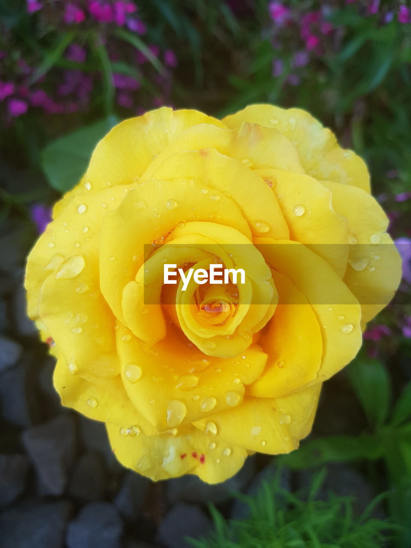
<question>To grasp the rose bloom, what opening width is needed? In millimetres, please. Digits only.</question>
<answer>96</answer>
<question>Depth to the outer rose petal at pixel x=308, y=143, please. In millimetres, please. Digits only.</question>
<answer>154</answer>
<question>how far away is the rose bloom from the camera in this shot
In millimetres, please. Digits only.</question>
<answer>126</answer>
